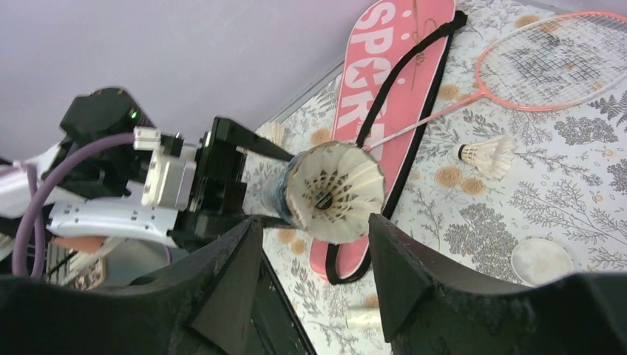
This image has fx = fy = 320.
The estimated depth of the loose shuttlecock seen at (488, 151) from the camera is 0.455 m.
Looking at pixel (428, 203) and pixel (314, 49), the one further back is pixel (314, 49).
Pixel (557, 38) is at a depth of 0.556 m.
Measured from the camera, pixel (274, 70) is 0.790 m away.
Going straight from pixel (231, 137) to the loose shuttlecock seen at (488, 151) covers 0.359 m.
